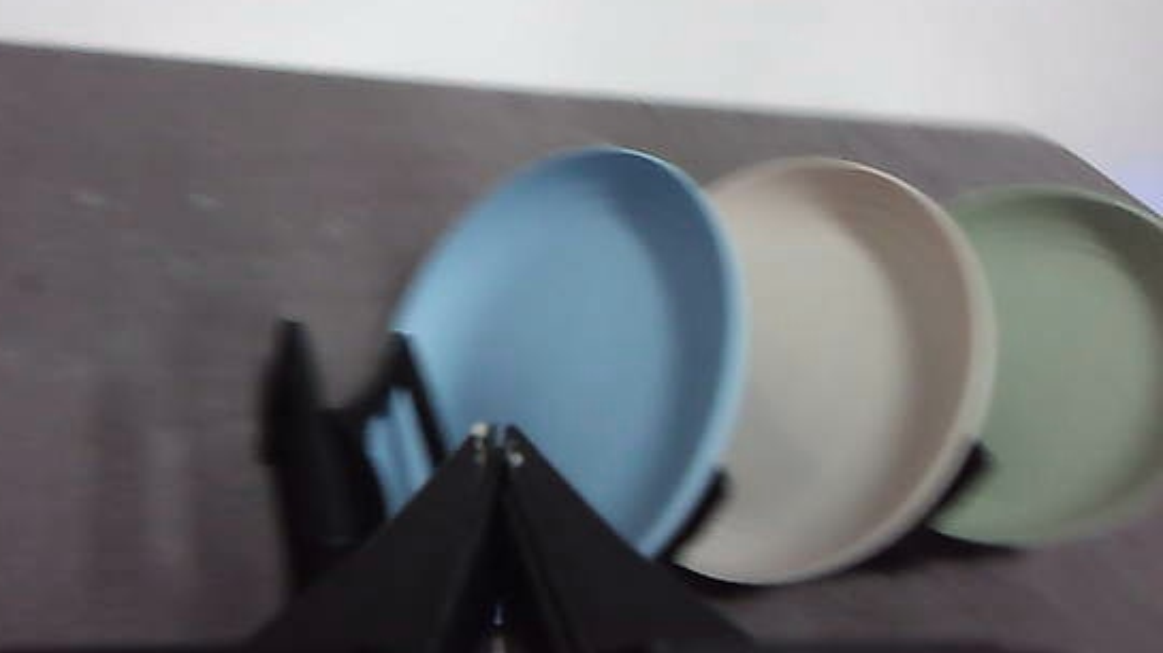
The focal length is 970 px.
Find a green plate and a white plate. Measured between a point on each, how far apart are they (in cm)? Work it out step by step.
Green plate: pixel (1070, 257), depth: about 53.5 cm
White plate: pixel (871, 357), depth: about 43.4 cm
Difference in the image plane: about 15.4 cm
Depth difference = 53.5 - 43.4 = 10.1 cm
Distance = sqrt(difference in the image plane^2 + depth difference^2) = sqrt(15.4^2 + 10.1^2) = 18.4 cm
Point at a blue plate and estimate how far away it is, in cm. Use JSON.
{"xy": [577, 314], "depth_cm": 42.8}
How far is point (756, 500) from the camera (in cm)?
44.3
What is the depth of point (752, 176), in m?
0.488
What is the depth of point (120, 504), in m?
0.417
